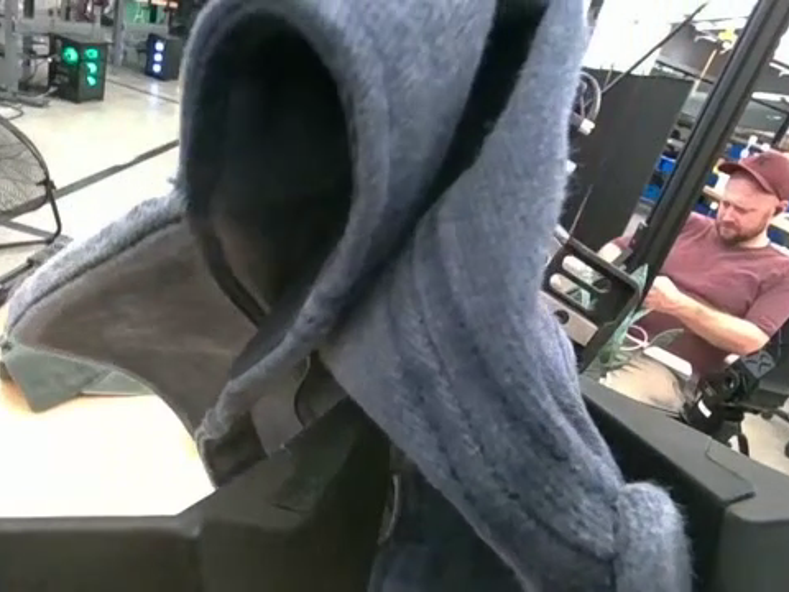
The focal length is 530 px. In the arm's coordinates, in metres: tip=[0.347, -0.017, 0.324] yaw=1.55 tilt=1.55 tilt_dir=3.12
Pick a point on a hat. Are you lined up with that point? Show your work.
Hat: pixel (433, 247)
Spot straight below the gripper: below the image
Offset right in the image ~ -0.020 m
Offset up in the image ~ -0.032 m (measured in the arm's xy plane; from this camera angle, the point appears above the landing spot)
Image right, in the arm's axes = (cos(yaw), sin(yaw)) = (cos(1.55), sin(1.55)) = (0.021, 1.000)
Image up, in the arm's axes = (-sin(yaw), cos(yaw)) = (-1.000, 0.021)
Move = offset right * image right + offset up * image up = -0.020 * (0.021, 1.000) + (-0.032) * (-1.000, 0.021) = (0.032, -0.021) m
New position = tip + move = (0.347, -0.017) + (0.032, -0.021) = (0.379, -0.038) m
Length of the move = sqrt(0.032**2 + (-0.021)**2) = 0.038 m
Lined up (within 0.02 m)? 0.038 >= 0.02, so no
